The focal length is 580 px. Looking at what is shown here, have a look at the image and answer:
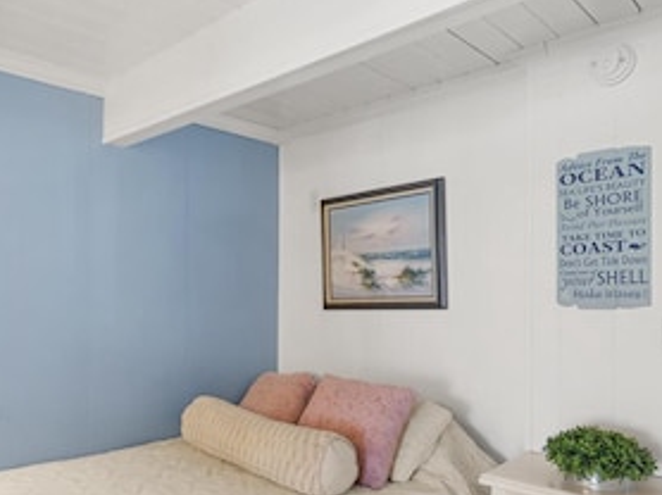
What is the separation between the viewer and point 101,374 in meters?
2.49

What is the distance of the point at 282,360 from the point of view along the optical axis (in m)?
3.47

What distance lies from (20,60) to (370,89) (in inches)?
63.1

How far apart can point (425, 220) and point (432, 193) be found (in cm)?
13

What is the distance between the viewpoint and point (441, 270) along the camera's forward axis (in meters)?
2.92

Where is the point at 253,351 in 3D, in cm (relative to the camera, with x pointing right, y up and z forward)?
(-47, -61, 329)

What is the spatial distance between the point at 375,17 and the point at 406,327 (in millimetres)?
1662

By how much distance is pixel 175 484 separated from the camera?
6.54 ft

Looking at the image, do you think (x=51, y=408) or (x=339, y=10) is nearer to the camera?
(x=339, y=10)

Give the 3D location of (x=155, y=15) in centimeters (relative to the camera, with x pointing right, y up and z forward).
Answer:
(-64, 80, 210)

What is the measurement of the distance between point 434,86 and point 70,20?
66.4 inches

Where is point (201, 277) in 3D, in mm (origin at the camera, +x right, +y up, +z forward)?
(-705, -171, 3007)

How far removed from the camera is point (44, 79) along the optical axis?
2417 millimetres

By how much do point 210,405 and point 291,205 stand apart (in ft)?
4.58

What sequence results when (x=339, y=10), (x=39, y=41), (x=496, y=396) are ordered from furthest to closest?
(x=496, y=396) → (x=39, y=41) → (x=339, y=10)

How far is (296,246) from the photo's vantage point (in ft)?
11.5

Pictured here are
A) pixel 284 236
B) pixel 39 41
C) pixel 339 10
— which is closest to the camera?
pixel 339 10

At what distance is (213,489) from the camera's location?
1982 mm

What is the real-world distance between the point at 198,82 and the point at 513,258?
59.8 inches

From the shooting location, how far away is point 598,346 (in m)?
2.44

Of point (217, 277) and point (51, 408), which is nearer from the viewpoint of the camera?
point (51, 408)

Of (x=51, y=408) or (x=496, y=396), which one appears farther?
(x=496, y=396)

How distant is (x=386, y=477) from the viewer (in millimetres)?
2213
